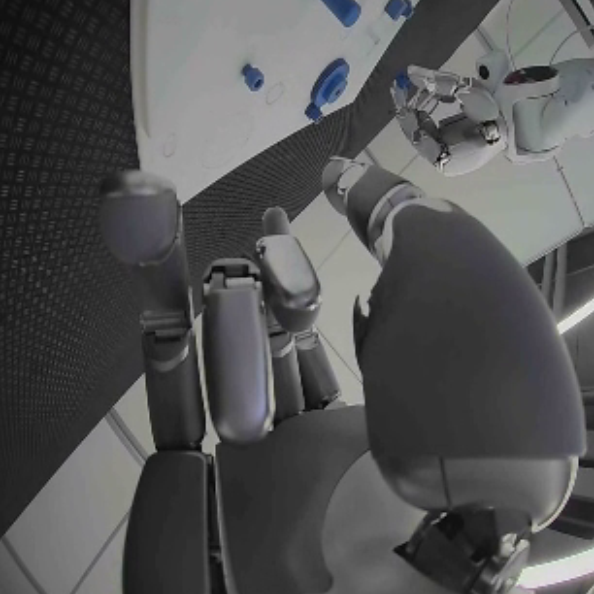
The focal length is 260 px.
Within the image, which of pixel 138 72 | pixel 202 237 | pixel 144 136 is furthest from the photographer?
pixel 202 237

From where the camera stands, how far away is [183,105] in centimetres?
15.5

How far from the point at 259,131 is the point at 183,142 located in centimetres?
11.6

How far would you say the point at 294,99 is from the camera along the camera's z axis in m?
0.278

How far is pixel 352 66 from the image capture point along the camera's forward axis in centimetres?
31.6

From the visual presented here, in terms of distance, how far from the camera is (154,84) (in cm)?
12.1

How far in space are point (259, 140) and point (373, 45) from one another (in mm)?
213

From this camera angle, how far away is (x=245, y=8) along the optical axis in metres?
0.121

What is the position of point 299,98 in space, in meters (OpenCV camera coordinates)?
(-0.003, -0.196, 0.286)

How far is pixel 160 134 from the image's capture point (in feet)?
0.518

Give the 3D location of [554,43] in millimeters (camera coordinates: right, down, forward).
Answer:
(1287, -1041, 618)

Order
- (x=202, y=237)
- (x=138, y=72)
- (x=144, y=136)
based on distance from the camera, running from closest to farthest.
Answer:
(x=138, y=72) < (x=144, y=136) < (x=202, y=237)

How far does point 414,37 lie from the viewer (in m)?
0.411

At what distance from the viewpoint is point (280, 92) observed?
24.0 centimetres

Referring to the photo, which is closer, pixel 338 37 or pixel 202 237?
pixel 338 37

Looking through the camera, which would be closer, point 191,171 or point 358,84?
point 191,171

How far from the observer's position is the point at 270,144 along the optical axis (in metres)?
0.333

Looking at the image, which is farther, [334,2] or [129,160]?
[129,160]

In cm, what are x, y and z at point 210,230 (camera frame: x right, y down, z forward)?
(-14.5, -8.5, 42.0)

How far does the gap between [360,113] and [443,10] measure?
29.8 centimetres

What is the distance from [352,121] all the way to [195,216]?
18.00 inches

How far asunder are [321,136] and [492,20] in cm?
137.0

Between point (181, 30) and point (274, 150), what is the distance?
28.4cm
